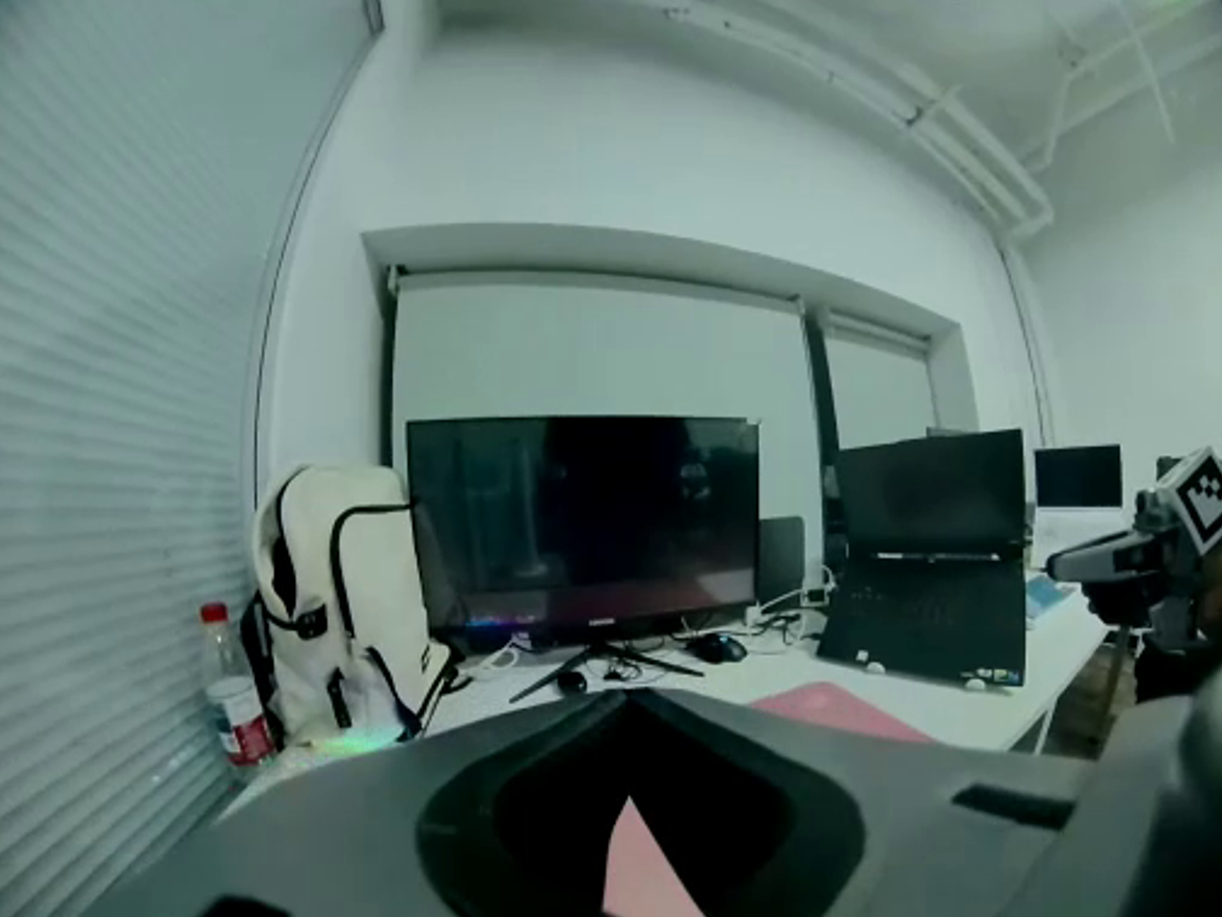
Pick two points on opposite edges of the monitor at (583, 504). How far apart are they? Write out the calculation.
Physical size ≈ 37.7 cm
Edges: (582, 417), (586, 635)
Apparent size = sqrt((586 - 582)^2 + (635 - 417)^2) = 218 px
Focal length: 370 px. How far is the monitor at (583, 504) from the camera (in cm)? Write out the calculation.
Distance from the camera = focal length * physical size / apparent size = 370 * 37.7 / 218 = 64.0 cm
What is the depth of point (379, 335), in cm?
88.2
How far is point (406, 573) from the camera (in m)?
0.499
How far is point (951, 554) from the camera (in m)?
0.565
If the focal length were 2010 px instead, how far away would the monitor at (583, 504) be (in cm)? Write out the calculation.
Distance from the camera = focal length * physical size / apparent size = 2010 * 37.7 / 218 = 347.6 cm
